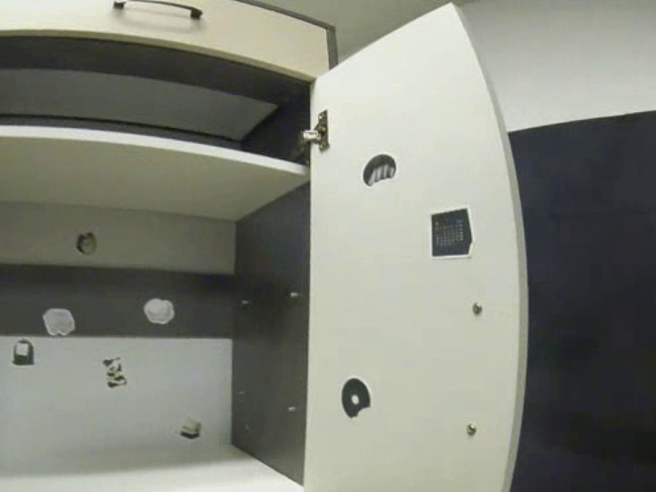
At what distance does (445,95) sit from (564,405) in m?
0.996

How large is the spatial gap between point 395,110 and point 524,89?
1.476m

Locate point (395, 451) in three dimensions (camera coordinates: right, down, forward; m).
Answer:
(0.062, 0.190, 0.309)

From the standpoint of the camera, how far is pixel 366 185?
41.7cm

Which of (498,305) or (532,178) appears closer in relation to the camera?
(498,305)

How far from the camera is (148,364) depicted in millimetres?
581

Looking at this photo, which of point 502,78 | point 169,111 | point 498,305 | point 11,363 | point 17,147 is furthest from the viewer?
point 502,78

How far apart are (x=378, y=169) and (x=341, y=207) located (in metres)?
0.065

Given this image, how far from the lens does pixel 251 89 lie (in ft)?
1.858

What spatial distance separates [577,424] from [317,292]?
3.215ft

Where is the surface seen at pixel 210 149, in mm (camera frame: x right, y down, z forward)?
(-128, -130, 460)

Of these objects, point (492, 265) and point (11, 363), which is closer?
point (492, 265)

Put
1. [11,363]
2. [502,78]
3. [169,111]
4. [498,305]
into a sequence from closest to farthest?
[498,305] < [11,363] < [169,111] < [502,78]

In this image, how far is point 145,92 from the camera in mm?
555

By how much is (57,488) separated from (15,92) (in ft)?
2.055

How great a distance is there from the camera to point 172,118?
2.122 feet

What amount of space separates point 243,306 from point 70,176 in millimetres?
343

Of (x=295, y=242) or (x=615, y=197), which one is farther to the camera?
(x=615, y=197)

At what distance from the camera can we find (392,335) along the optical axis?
34.5 cm

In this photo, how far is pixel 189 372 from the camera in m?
0.619

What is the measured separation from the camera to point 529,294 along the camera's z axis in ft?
3.273

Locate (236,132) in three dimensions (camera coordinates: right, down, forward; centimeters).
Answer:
(-15.3, -23.6, 72.2)

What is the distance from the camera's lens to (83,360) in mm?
520
